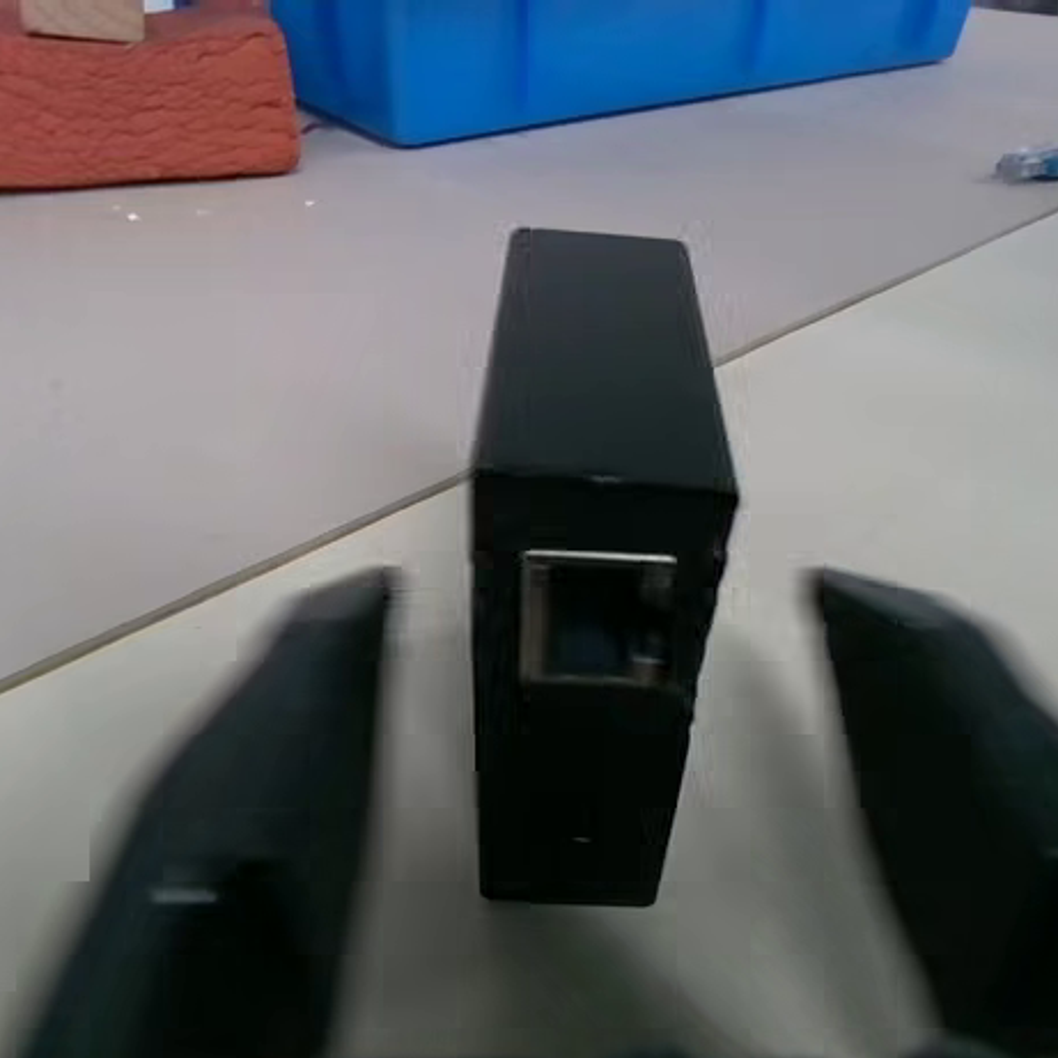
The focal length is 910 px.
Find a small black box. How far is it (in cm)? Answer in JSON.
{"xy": [600, 460], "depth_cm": 7.1}
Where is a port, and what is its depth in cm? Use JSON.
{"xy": [600, 623], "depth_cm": 7.9}
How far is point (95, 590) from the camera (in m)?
0.14
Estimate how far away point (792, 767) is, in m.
0.11
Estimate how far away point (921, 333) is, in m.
0.21
